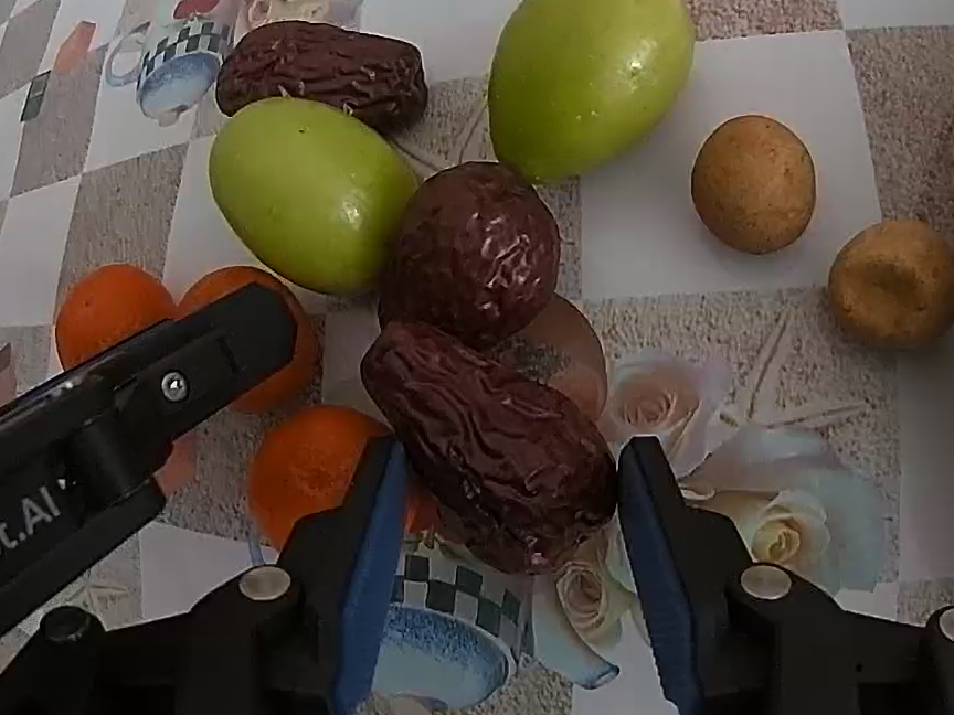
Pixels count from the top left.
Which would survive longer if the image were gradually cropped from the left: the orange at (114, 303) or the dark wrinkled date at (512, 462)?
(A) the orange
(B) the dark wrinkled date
(B)
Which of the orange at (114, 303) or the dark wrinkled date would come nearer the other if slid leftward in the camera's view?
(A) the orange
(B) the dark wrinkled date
(B)
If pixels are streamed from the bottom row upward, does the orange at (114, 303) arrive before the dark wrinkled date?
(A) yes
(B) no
(B)
